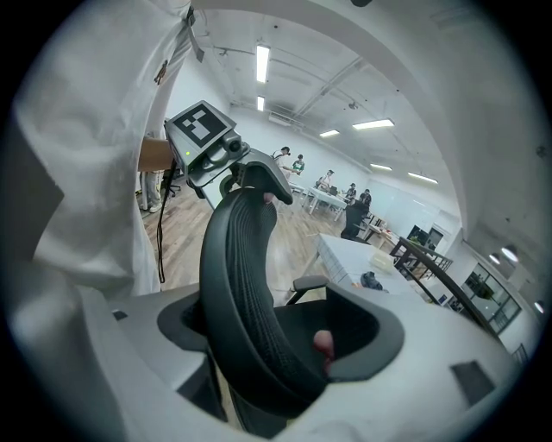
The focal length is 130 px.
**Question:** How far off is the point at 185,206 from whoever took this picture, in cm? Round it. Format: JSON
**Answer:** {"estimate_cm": 208}

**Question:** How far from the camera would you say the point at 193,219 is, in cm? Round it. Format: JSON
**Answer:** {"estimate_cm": 187}

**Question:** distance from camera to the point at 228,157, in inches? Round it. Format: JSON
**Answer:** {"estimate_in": 7}

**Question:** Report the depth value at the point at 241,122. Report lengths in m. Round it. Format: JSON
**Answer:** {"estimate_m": 4.80}

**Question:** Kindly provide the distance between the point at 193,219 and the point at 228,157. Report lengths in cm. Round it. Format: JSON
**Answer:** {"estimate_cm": 209}

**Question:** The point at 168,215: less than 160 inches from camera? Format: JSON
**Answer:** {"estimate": true}

